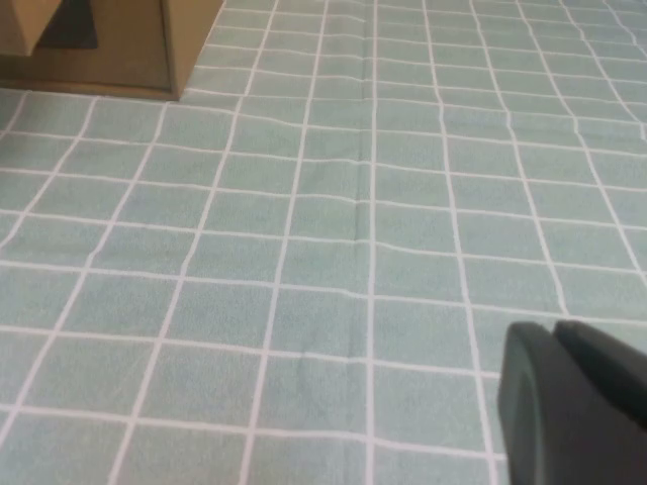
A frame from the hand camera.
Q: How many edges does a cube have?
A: A cube has 12 edges.
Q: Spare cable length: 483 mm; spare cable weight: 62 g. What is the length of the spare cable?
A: The spare cable is 483 mm long.
Q: Depth of the point at (322, 57) minus depth of the box @ (132, 41), in centimetres? Answer in JSON.
A: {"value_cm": 9.7}
Q: Where along the depth axis is the point at (88, 248), counting from the camera, in centimetres? Answer in JSON.
A: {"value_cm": 32.4}
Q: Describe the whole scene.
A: A pale green cloth with a grid of white lines covers most of the view. Part of a brown, box-like object sits at the top left, and a dark gripper part shows at the bottom right. The middle of the cloth is empty.
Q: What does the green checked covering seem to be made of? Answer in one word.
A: Fabric
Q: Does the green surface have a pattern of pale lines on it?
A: Yes, it does.
